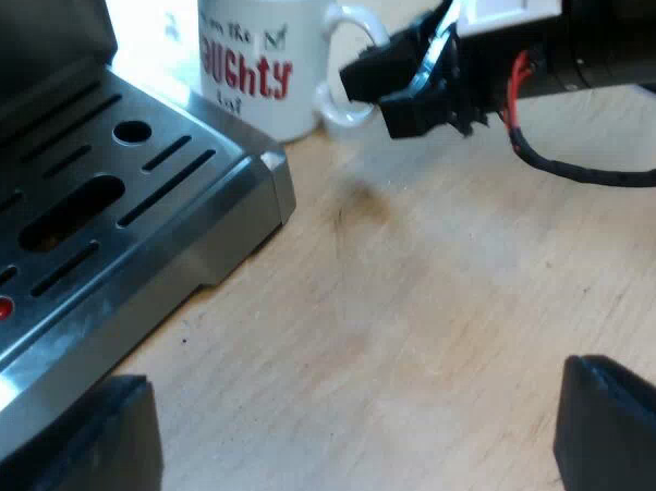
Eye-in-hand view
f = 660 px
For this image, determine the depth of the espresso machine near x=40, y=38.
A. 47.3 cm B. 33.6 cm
B

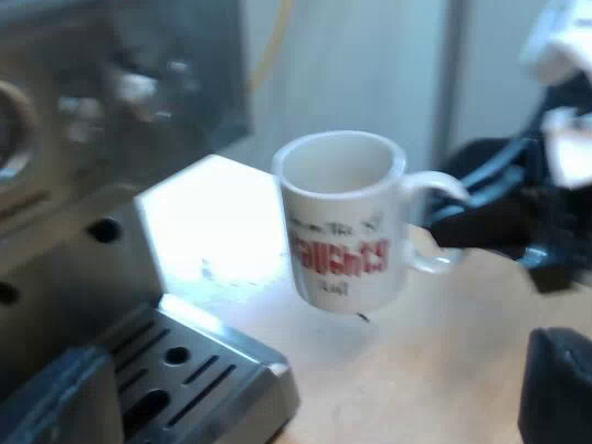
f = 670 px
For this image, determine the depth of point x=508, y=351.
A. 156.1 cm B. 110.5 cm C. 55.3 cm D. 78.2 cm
C

